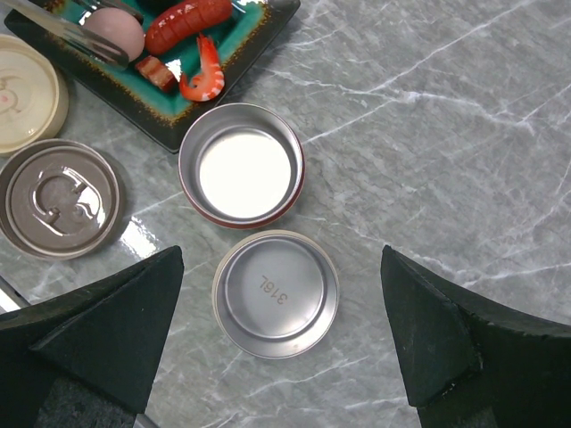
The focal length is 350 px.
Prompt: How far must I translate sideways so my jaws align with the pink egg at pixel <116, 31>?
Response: Approximately 160 mm left.

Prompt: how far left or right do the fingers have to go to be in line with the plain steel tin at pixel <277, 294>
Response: Maybe 11 mm left.

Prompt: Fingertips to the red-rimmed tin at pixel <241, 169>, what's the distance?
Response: Around 223 mm, I'd say.

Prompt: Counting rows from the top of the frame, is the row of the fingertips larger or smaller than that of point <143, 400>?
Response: The row number is smaller for the fingertips.

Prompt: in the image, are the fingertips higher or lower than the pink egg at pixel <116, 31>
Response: The fingertips are lower in the image.

